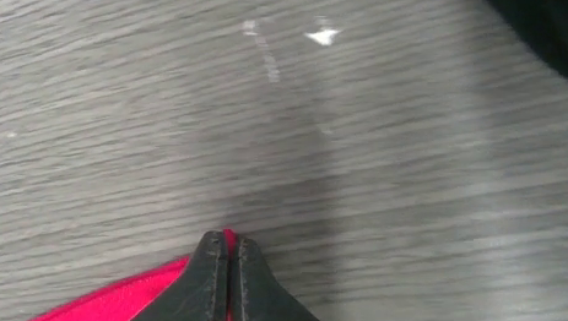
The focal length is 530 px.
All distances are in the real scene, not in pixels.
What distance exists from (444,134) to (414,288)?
41 millimetres

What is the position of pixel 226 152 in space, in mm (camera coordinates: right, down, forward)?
(-17, -2, 150)

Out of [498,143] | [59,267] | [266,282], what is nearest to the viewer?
[266,282]

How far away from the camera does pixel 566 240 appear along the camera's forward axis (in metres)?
0.136

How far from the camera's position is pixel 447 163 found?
0.460 feet

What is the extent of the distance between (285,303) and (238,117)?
68mm

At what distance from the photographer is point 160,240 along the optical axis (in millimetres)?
155

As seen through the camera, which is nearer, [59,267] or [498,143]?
[498,143]

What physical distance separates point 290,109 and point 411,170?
0.036m

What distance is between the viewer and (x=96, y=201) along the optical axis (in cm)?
15.8

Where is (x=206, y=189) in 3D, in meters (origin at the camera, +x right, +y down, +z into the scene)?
(-0.022, 0.008, 0.152)

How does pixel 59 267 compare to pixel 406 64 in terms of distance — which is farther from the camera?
pixel 59 267

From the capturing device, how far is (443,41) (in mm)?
139

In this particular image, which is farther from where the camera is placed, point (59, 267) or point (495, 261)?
point (59, 267)

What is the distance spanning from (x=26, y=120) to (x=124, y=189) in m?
0.039

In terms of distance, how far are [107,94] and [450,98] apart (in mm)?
96

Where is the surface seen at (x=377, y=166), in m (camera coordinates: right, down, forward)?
(0.024, 0.002, 0.143)

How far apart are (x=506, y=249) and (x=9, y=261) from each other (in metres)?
0.148

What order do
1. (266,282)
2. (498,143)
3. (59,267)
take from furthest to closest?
1. (59,267)
2. (498,143)
3. (266,282)

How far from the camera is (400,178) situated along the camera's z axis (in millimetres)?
142

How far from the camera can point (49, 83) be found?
6.25 inches

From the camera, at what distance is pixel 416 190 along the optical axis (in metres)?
0.142

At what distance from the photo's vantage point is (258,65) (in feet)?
0.484
